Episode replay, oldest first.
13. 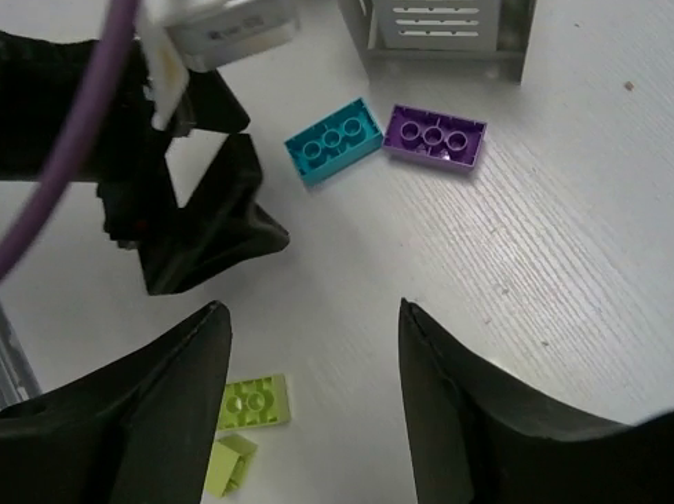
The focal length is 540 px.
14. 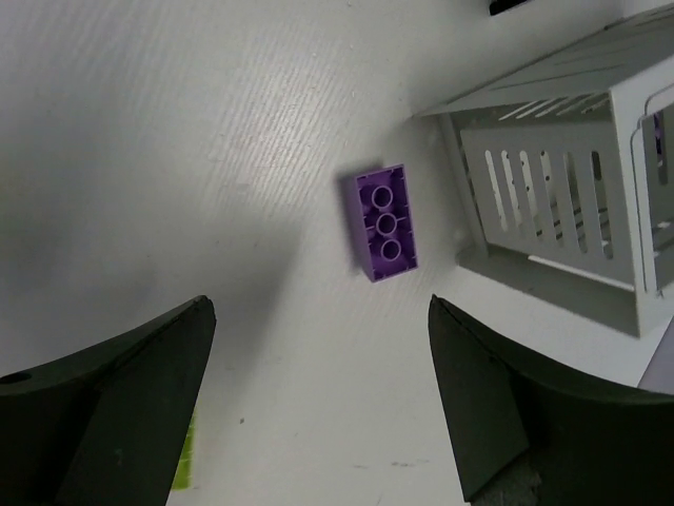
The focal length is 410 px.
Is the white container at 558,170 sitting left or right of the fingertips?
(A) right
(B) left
A
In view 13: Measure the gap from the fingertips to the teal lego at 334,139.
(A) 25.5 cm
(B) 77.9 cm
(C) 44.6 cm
A
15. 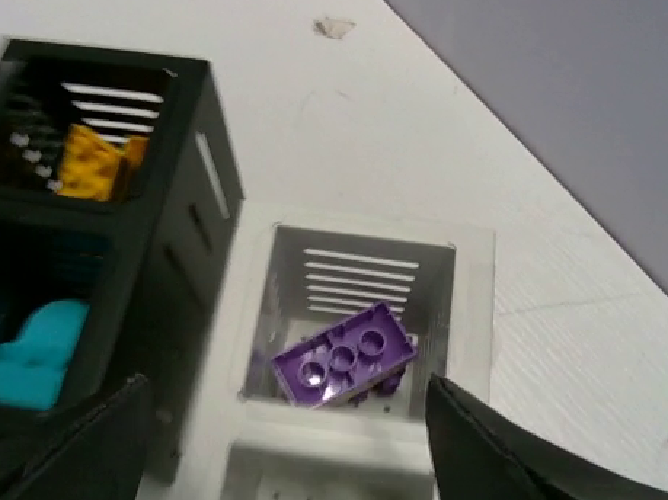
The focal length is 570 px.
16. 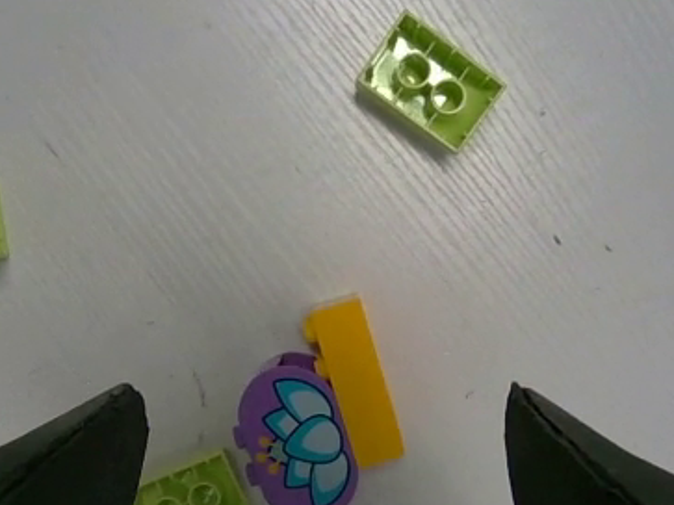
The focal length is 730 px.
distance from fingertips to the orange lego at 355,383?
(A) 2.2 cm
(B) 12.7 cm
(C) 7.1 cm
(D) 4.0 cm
B
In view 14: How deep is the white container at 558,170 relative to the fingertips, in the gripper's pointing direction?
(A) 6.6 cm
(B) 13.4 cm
A
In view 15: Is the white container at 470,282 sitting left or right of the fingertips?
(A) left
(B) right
B
